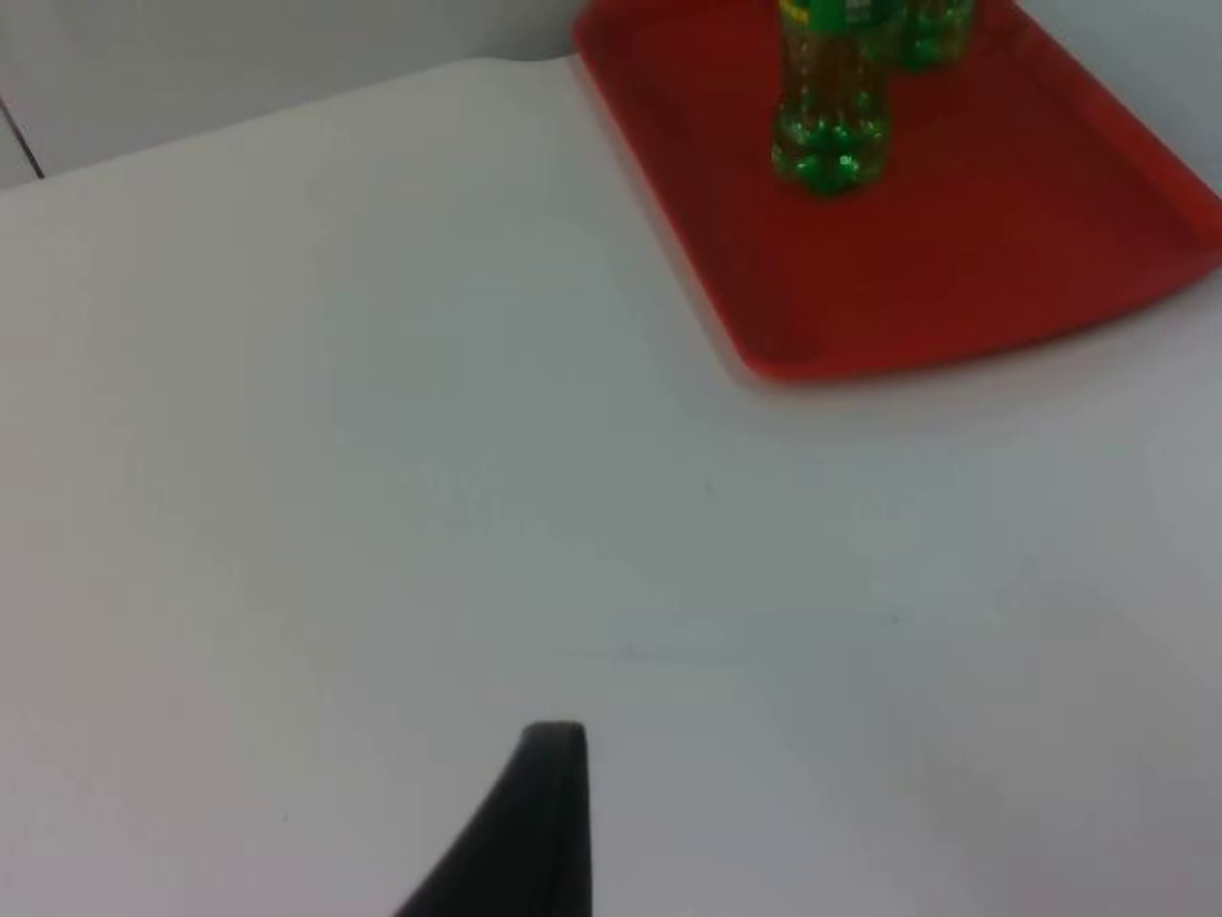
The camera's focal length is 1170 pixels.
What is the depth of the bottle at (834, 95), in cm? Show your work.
Actual size: about 5.2 cm
Edge pixels: (782, 93), (885, 98)
Size in pixels = sqrt((885 - 782)^2 + (98 - 93)^2) = 103 px
Distance from the camera = focal length * actual size / size in pixels = 1170 * 5.2 / 103 = 59.1 cm
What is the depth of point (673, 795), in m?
0.419
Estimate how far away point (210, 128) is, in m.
0.702
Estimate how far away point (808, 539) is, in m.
0.487
